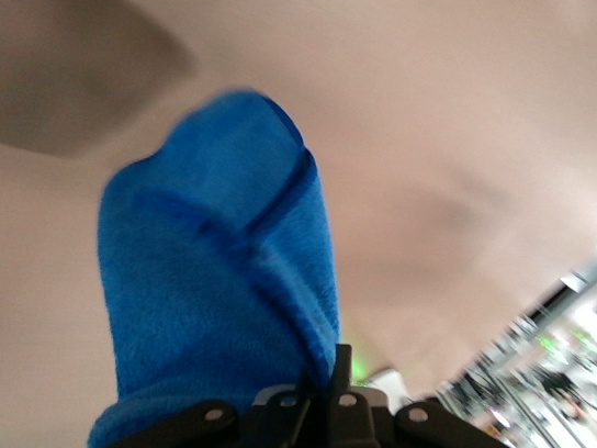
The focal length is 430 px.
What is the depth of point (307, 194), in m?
0.20
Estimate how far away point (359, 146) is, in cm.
53.3
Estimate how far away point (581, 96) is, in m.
0.73
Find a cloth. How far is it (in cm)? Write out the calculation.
Location: (215, 244)
Edges: (100, 268), (334, 278)
Size in pixels = sqrt((334 - 100)^2 + (278 - 268)^2) = 234 px
Physical size ≈ 10.3 cm
Depth = focal length * physical size / size in pixels = 430 * 10.3 / 234 = 18.9 cm
